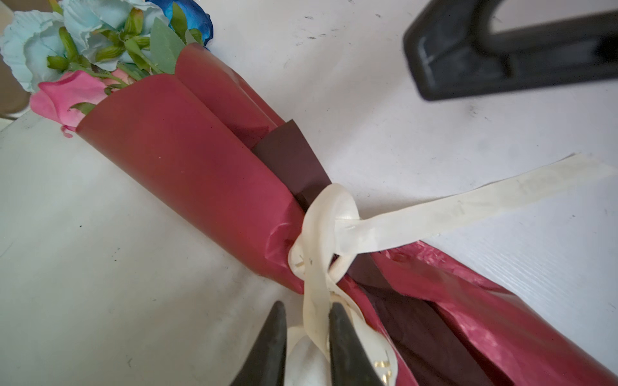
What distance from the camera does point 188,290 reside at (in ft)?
0.590

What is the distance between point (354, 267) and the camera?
0.143m

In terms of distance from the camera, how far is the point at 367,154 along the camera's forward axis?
0.211 metres

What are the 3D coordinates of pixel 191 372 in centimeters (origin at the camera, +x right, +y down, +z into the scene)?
(-8.7, 12.5, 16.0)

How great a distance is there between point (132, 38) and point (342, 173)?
0.764 ft

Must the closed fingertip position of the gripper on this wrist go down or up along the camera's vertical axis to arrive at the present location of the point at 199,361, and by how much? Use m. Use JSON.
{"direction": "down", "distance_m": 0.068}

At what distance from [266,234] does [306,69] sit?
208mm

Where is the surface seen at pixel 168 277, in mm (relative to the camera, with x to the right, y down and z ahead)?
(-120, 68, 185)

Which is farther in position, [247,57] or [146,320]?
[247,57]

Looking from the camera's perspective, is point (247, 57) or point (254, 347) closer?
point (254, 347)

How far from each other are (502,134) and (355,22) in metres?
0.212

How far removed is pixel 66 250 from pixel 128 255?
0.063m

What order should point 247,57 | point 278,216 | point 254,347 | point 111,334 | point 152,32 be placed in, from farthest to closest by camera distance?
point 247,57 > point 152,32 > point 111,334 > point 278,216 > point 254,347

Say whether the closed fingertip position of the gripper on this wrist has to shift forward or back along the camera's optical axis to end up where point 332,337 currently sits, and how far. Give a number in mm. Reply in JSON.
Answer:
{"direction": "back", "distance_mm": 20}

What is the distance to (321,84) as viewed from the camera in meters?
0.247

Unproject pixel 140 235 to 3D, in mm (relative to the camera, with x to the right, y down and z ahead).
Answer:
(-155, 37, 200)

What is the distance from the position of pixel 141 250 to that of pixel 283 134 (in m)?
0.166

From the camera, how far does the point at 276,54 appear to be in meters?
0.270

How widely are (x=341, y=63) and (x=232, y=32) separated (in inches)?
6.24

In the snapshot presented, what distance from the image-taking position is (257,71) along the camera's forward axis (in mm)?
262

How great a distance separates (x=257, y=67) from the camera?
26.4cm

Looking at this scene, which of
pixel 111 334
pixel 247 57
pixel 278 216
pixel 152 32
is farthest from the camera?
pixel 247 57

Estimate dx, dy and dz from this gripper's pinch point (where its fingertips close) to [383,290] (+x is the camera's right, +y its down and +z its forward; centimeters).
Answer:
(4.8, 0.7, 4.2)

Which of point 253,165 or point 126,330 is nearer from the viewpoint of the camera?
point 253,165

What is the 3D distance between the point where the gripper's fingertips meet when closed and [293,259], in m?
0.037

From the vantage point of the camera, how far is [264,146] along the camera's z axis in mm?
143

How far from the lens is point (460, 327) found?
11.2 cm
